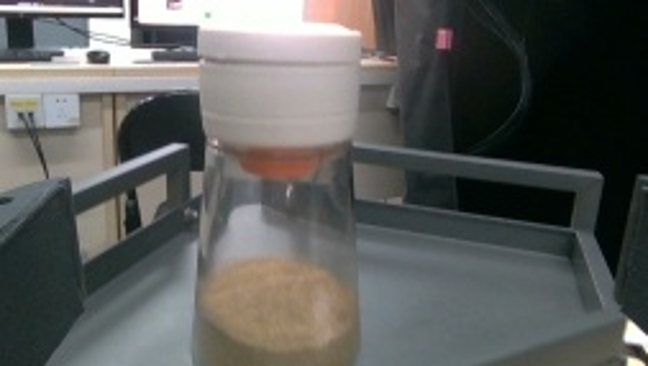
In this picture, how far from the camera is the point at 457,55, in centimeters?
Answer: 165.7 centimeters
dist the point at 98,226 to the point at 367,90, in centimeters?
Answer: 96.9 centimeters
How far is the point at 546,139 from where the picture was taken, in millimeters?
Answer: 1515 millimeters
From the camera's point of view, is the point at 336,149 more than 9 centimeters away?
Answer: Yes
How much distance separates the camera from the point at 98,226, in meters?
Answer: 1.552 meters
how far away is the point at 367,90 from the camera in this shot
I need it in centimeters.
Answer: 190.6 centimeters
